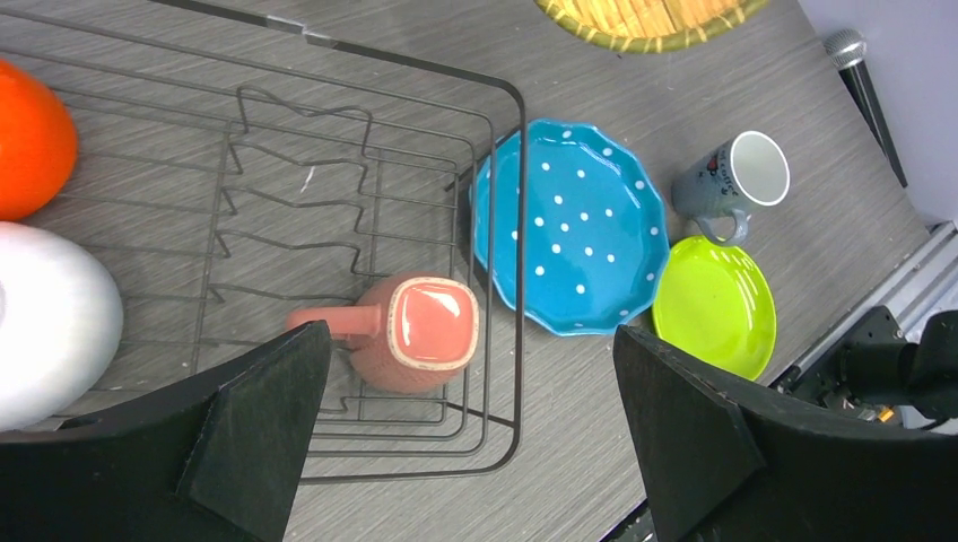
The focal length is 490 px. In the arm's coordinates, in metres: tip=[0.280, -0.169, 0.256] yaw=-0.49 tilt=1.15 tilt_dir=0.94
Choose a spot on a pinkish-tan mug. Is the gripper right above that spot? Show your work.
Pinkish-tan mug: pixel (407, 330)
Spot straight below the gripper: (403, 359)
Error right in the image ≈ 0.001 m
Error up in the image ≈ 0.015 m
Image right, in the arm's axes = (cos(yaw), sin(yaw)) = (cos(-0.49), sin(-0.49)) = (0.882, -0.471)
Image up, in the arm's axes = (-sin(yaw), cos(yaw)) = (0.471, 0.882)
Move = error right × image right + error up × image up = 0.001 × (0.882, -0.471) + 0.015 × (0.471, 0.882) = (0.008, 0.013) m
Target = tip + move = (0.280, -0.169) + (0.008, 0.013) = (0.288, -0.156) m
Distance to move = √(0.008² + 0.013²) = 0.015 m
Lined up (within 0.02 m)? 0.015 < 0.02, so yes
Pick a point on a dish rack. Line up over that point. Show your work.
Dish rack: pixel (273, 175)
Spot straight below the gripper: (403, 359)
Error right in the image ≈ -0.085 m
Error up in the image ≈ 0.146 m
Image right, in the arm's axes = (cos(yaw), sin(yaw)) = (cos(-0.49), sin(-0.49)) = (0.882, -0.471)
Image up, in the arm's axes = (-sin(yaw), cos(yaw)) = (0.471, 0.882)
Move = error right × image right + error up × image up = -0.085 × (0.882, -0.471) + 0.146 × (0.471, 0.882) = (-0.006, 0.169) m
Target = tip + move = (0.280, -0.169) + (-0.006, 0.169) = (0.274, 0.000) m
Distance to move = √((-0.006)² + 0.169²) = 0.169 m
Already lined up (within 0.02 m)? 0.169 ≥ 0.02, so no
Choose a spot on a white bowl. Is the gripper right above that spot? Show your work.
White bowl: pixel (61, 305)
Spot straight below the gripper: (403, 359)
Error right in the image ≈ -0.174 m
Error up in the image ≈ 0.027 m
Image right, in the arm's axes = (cos(yaw), sin(yaw)) = (cos(-0.49), sin(-0.49)) = (0.882, -0.471)
Image up, in the arm's axes = (-sin(yaw), cos(yaw)) = (0.471, 0.882)
Move = error right × image right + error up × image up = -0.174 × (0.882, -0.471) + 0.027 × (0.471, 0.882) = (-0.141, 0.106) m
Target = tip + move = (0.280, -0.169) + (-0.141, 0.106) = (0.139, -0.063) m
Distance to move = √((-0.141)² + 0.106²) = 0.176 m
Lined up (within 0.02 m)? 0.176 ≥ 0.02, so no
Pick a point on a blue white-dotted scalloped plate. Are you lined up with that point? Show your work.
Blue white-dotted scalloped plate: pixel (597, 239)
Spot straight below the gripper: (403, 359)
Error right in the image ≈ 0.195 m
Error up in the image ≈ 0.123 m
Image right, in the arm's axes = (cos(yaw), sin(yaw)) = (cos(-0.49), sin(-0.49)) = (0.882, -0.471)
Image up, in the arm's axes = (-sin(yaw), cos(yaw)) = (0.471, 0.882)
Move = error right × image right + error up × image up = 0.195 × (0.882, -0.471) + 0.123 × (0.471, 0.882) = (0.230, 0.017) m
Target = tip + move = (0.280, -0.169) + (0.230, 0.017) = (0.510, -0.152) m
Distance to move = √(0.230² + 0.017²) = 0.231 m
Lined up (within 0.02 m)? 0.231 ≥ 0.02, so no
